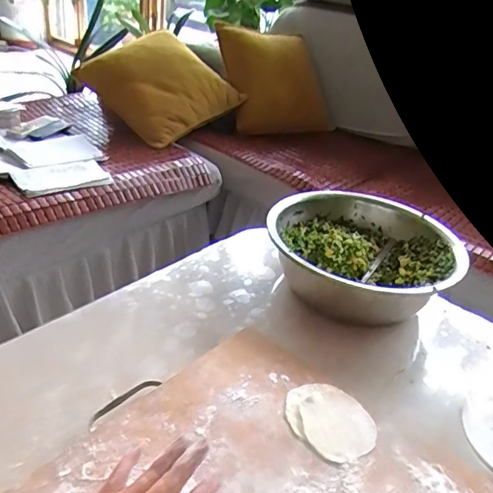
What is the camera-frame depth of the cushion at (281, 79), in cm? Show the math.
Opposite edges: (217, 24), (332, 128)
True span parallel to the image plane: about 53.3 cm
Span in pixels = sqrt((332 - 217)^2 + (128 - 24)^2) = 155 px
Focal length: about 480 px
Distance from the camera = focal length * true span / span in pixels = 480 * 53.3 / 155 = 165.1 cm
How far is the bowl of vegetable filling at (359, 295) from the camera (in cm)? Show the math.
Opposite edges: (265, 222), (467, 273)
True span parallel to the image plane: about 30.9 cm
Span in pixels = sqrt((467 - 265)^2 + (273 - 222)^2) = 208 px
Distance from the camera = focal length * true span / span in pixels = 480 * 30.9 / 208 = 71.3 cm
